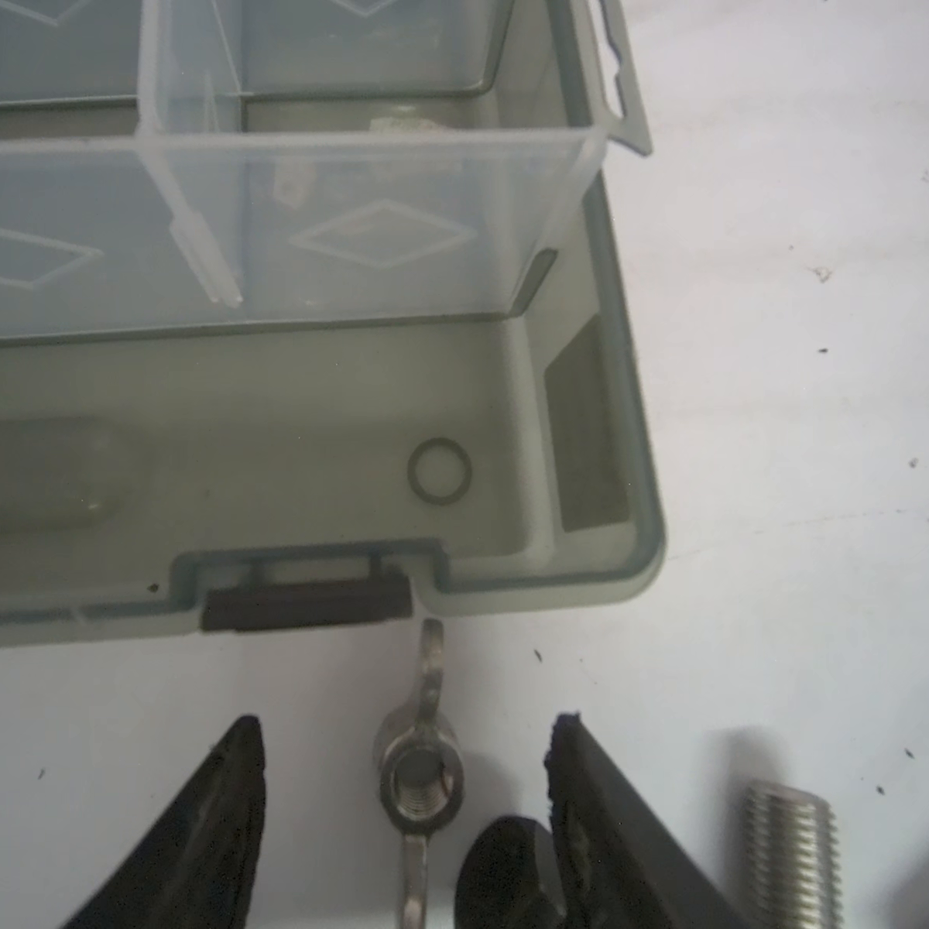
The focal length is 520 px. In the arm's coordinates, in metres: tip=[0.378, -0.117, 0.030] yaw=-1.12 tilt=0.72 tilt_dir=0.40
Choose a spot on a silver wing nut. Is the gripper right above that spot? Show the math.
Silver wing nut: at (417, 784)
Going straight down, the gripper lands at: (402, 737)
Error right in the picture ~ 0.002 m
Error up in the picture ~ -0.009 m
Picture right, in the arm's axes = (cos(yaw), sin(yaw)) = (cos(-1.12), sin(-1.12)) = (0.436, -0.900)
Picture up, in the arm's axes = (-sin(yaw), cos(yaw)) = (0.900, 0.436)
Move = error right * picture right + error up * picture up = 0.002 * (0.436, -0.900) + (-0.009) * (0.900, 0.436) = (-0.007, -0.006) m
Target = tip + move = (0.378, -0.117) + (-0.007, -0.006) = (0.371, -0.123) m
Distance to move = sqrt((-0.007)**2 + (-0.006)**2) = 0.009 m
Lined up (within 0.02 m)? 0.009 < 0.02, so yes
